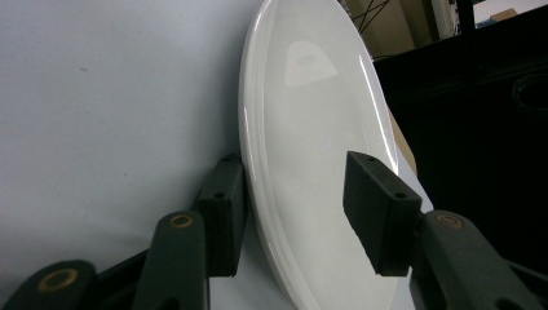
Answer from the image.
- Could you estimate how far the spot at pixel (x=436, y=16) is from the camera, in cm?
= 124.4
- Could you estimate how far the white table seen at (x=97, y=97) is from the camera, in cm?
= 7.7
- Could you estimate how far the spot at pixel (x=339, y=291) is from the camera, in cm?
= 16.0
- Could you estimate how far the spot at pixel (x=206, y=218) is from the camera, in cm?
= 6.9
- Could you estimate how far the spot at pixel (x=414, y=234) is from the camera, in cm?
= 7.1
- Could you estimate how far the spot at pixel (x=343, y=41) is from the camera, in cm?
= 20.9
